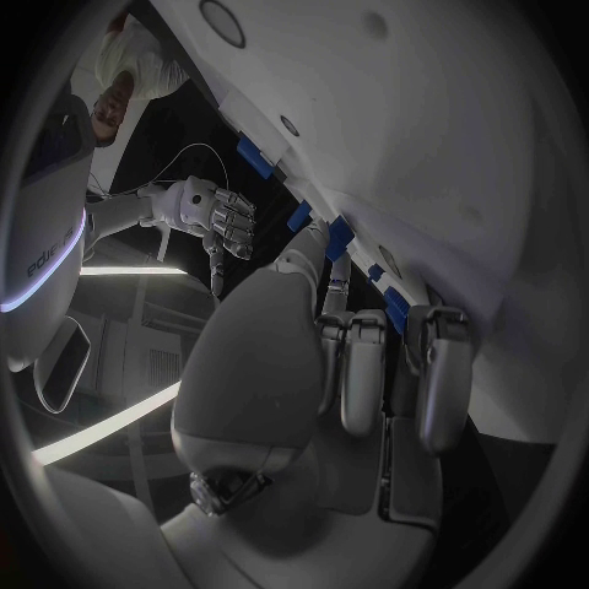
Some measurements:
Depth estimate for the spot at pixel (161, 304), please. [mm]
2006
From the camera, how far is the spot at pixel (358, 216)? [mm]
90
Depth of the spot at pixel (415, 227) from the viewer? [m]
0.04
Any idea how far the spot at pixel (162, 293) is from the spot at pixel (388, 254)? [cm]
288
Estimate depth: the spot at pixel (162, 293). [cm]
206
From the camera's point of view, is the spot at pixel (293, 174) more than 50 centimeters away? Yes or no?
no
